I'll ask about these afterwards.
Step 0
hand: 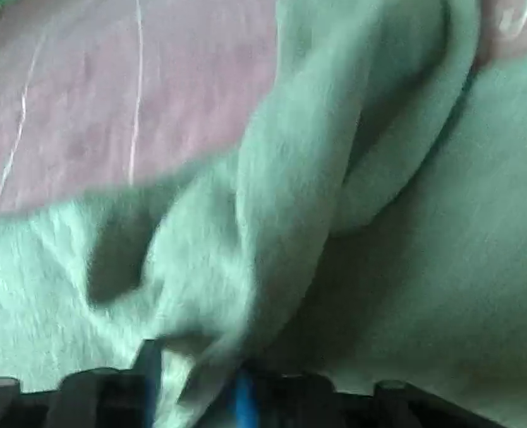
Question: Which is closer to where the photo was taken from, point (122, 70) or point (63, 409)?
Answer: point (63, 409)

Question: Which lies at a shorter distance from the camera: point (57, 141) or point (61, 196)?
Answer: point (61, 196)

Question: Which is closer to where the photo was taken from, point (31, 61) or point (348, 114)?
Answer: point (348, 114)

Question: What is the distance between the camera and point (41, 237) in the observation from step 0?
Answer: 0.256 metres

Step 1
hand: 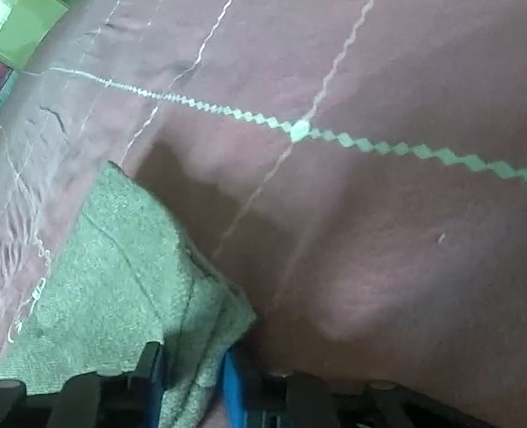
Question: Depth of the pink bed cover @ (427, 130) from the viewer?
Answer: 0.155 metres

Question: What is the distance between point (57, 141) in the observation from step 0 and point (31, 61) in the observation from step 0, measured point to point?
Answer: 0.262 metres

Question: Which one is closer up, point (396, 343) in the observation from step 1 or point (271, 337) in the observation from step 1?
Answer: point (396, 343) in the observation from step 1

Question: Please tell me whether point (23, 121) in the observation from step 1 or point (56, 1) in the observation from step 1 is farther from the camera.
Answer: point (56, 1) in the observation from step 1

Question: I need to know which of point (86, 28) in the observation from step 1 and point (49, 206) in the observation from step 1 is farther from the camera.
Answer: point (86, 28) in the observation from step 1

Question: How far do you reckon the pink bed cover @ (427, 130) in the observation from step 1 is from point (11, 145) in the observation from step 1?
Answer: 0.664 metres

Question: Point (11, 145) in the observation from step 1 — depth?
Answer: 0.645 metres

